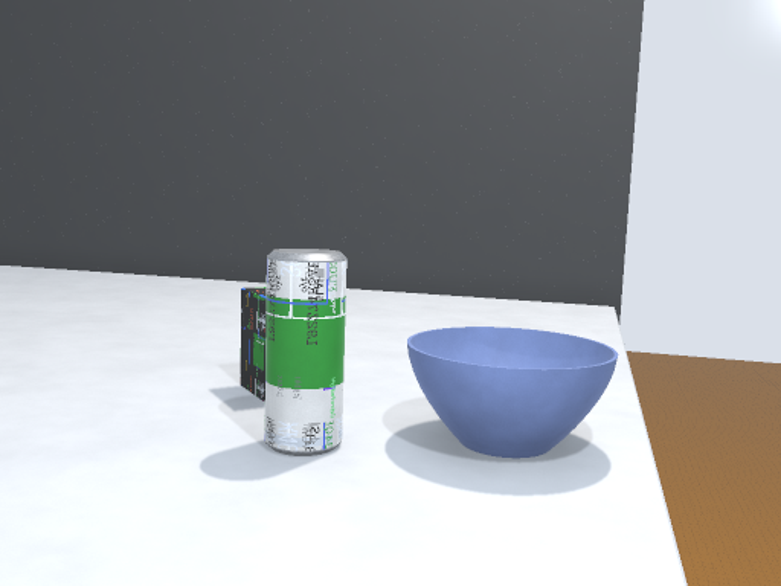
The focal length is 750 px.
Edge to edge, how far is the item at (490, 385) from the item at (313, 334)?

44 mm.

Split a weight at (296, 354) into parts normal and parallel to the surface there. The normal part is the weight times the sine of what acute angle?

0 deg.

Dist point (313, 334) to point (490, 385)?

117 mm.

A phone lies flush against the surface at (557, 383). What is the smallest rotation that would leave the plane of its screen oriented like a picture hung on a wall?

13 deg.

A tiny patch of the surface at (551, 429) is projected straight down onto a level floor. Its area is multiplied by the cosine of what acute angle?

54 deg.

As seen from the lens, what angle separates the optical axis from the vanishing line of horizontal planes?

8 deg.

